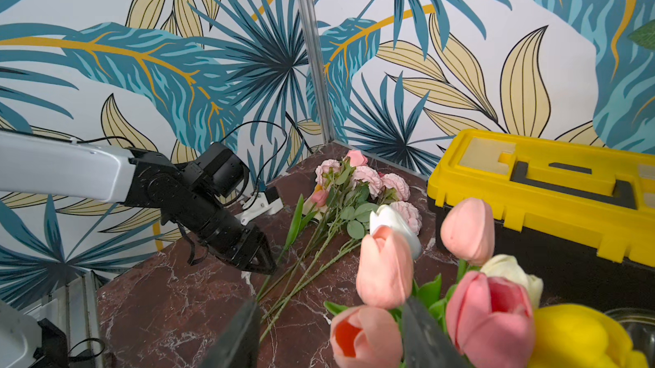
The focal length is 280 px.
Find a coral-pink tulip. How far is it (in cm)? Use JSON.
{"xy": [384, 279], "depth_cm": 16.2}
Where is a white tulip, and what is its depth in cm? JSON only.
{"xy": [502, 266], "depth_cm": 16.3}
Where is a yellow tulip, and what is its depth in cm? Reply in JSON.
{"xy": [584, 362], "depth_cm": 12.0}
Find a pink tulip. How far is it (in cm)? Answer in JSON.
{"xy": [488, 308], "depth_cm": 12.1}
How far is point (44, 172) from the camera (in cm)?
29.6
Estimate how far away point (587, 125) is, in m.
0.463
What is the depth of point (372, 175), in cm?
62.6
